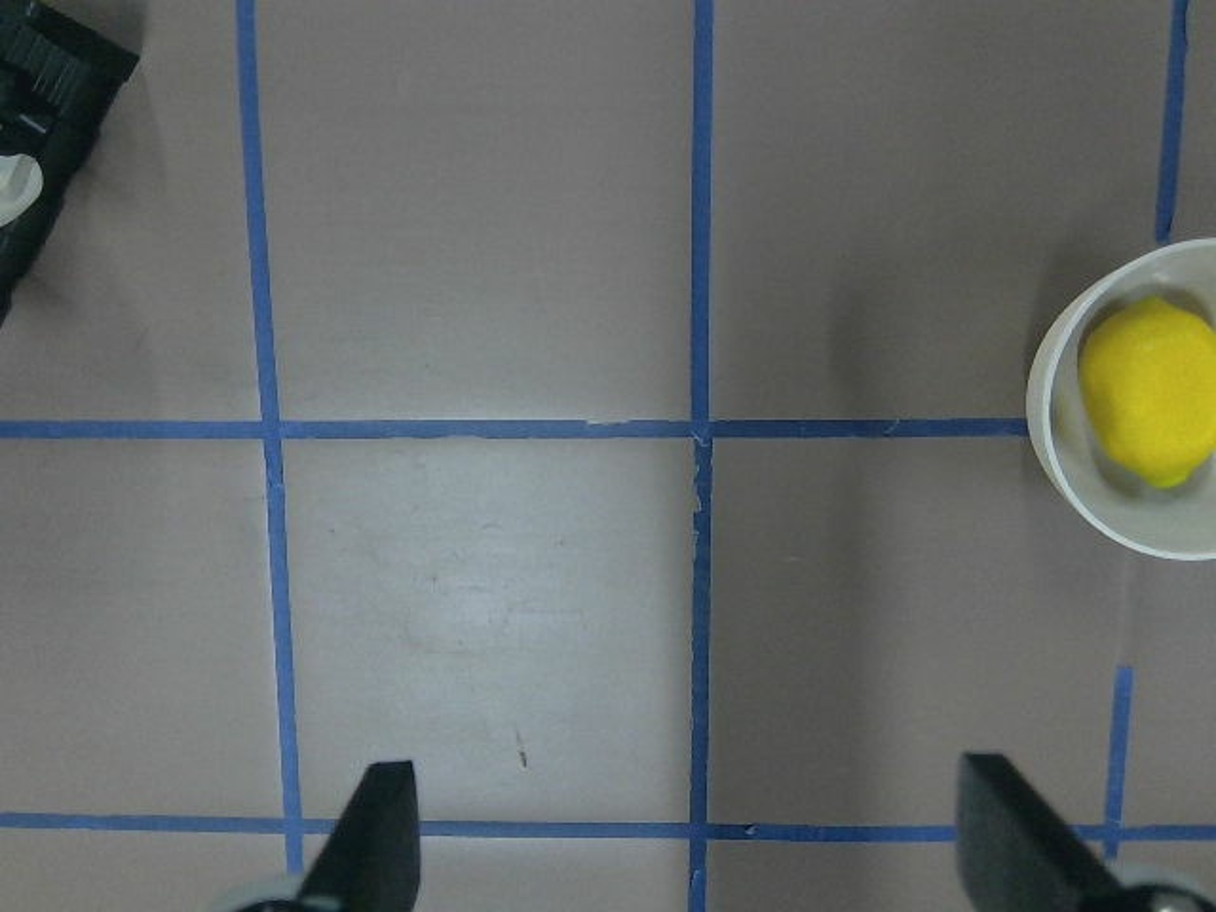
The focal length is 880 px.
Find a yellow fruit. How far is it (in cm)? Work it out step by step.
Location: (1150, 356)
Opposite edges: (1147, 299), (1147, 479)
Span in pixels = 479 - 299 = 180 px
Actual span ≈ 9.0 cm
Depth = focal length · actual span / span in pixels = 880 · 9.0 / 180 = 44.0 cm
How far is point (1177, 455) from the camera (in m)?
0.429
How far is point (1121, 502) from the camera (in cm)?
47.5
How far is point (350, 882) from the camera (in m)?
0.112
